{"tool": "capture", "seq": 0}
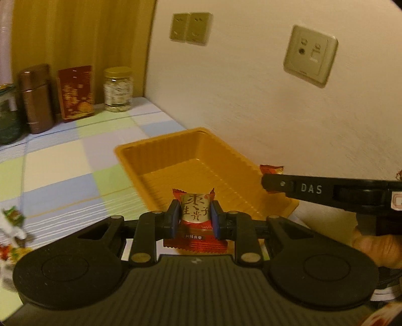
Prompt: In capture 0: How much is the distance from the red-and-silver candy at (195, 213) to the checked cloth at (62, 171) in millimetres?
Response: 343mm

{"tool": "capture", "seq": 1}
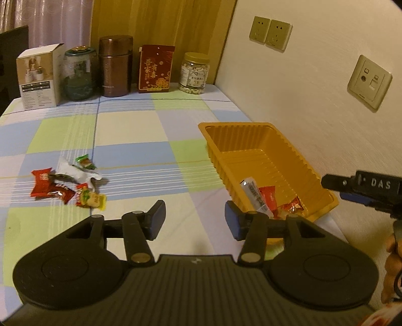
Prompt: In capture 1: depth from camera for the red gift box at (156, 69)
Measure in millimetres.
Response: 547mm

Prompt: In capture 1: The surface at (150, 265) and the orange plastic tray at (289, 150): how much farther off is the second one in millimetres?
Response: 344mm

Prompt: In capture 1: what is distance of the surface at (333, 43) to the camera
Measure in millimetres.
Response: 273mm

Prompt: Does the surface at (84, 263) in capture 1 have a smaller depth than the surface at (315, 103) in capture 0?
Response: Yes

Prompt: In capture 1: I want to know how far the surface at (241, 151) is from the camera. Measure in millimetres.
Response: 452mm

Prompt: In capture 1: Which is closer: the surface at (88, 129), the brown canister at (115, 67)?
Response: The surface at (88, 129)

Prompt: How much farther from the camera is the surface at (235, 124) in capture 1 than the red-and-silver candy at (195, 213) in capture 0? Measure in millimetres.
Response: 277mm

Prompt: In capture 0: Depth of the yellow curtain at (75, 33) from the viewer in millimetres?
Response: 399mm

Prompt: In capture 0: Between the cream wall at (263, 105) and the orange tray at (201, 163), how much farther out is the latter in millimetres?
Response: 89mm

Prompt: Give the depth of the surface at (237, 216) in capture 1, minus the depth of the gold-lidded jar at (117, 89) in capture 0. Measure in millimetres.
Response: -423mm

